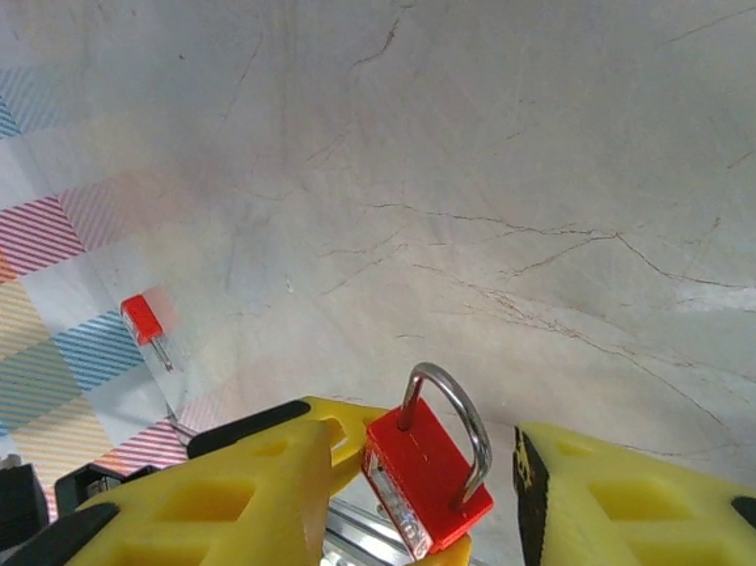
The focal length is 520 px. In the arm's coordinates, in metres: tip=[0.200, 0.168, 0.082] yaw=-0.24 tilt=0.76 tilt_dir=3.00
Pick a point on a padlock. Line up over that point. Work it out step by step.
Padlock: at (435, 497)
Where the gripper would land: (607, 280)
Gap right in the image ~ -0.016 m
Gap up in the image ~ -0.055 m
Image right, in the arm's axes = (cos(yaw), sin(yaw)) = (cos(-0.24), sin(-0.24)) = (0.971, -0.238)
Image up, in the arm's axes = (-sin(yaw), cos(yaw)) = (0.238, 0.971)
Move = gap right * image right + gap up * image up = -0.016 * (0.971, -0.238) + (-0.055) * (0.238, 0.971) = (-0.029, -0.050) m
Target = tip + move = (0.200, 0.168) + (-0.029, -0.050) = (0.171, 0.118) m
Length of the move = sqrt((-0.029)**2 + (-0.050)**2) = 0.058 m
Lined up before moving (within 0.02 m)? 0.058 >= 0.02, so no
